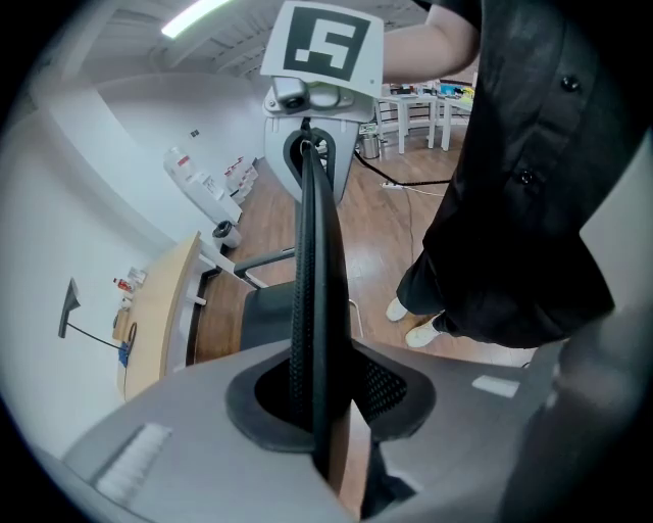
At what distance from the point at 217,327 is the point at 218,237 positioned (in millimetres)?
1010

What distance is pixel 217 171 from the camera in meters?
2.217

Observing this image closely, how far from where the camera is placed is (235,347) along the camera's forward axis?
3.673 ft

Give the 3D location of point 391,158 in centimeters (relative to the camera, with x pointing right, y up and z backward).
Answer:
(90.3, 140.8, -182.2)

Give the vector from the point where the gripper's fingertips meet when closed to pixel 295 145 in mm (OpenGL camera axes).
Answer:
(-39, 167, -21)

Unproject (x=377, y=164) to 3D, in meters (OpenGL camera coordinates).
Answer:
(0.681, 1.279, -1.825)

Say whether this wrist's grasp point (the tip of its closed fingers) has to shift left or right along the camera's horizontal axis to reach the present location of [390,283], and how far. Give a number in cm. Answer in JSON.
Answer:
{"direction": "right", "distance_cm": 44.6}

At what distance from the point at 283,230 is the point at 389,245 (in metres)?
1.146

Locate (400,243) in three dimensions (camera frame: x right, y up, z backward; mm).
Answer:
(595, 128, -1161)

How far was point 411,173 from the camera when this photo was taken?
1556mm

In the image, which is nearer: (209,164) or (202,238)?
(202,238)

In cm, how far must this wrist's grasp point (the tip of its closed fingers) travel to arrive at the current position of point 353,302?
97.4

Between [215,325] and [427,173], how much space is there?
2.891 metres

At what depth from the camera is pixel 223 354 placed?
111.0cm

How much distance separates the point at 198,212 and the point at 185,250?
1.319 meters

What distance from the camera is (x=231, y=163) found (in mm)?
2618

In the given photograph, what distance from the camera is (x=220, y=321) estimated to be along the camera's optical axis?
4.280ft

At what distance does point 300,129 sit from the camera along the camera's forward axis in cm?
11.6

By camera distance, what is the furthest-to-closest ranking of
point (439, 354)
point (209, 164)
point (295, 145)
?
point (209, 164)
point (439, 354)
point (295, 145)

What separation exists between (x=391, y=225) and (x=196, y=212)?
2180 millimetres

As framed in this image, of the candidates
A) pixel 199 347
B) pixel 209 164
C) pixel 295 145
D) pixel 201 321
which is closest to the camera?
pixel 295 145

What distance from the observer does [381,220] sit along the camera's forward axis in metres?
1.335

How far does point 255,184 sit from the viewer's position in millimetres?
2739

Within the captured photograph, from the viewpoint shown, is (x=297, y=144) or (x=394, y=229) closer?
(x=297, y=144)

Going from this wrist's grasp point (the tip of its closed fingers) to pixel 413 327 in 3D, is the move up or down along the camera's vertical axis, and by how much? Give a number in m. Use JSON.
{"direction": "down", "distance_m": 0.385}

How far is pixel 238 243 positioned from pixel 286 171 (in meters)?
2.006

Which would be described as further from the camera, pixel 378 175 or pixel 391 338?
pixel 378 175
